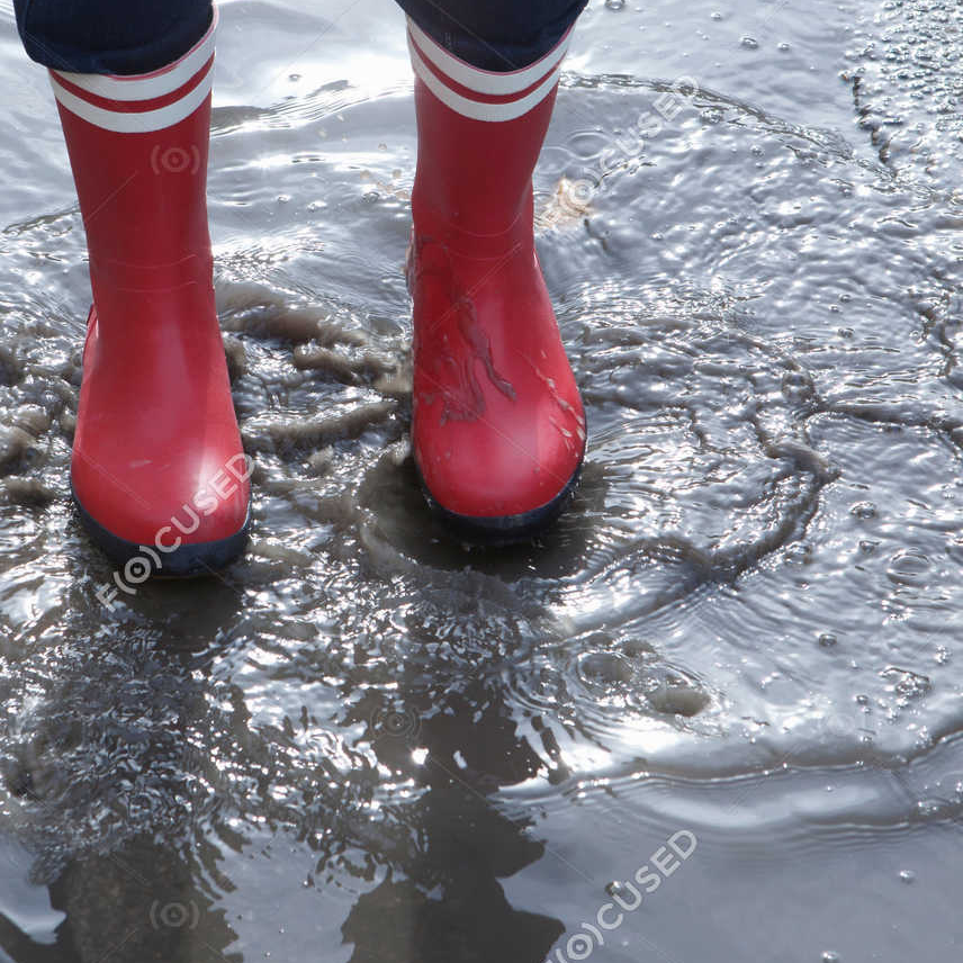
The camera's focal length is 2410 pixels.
How long is the red rubber boot at (152, 326) from one end to the other? Answer: roughly 0.30 m
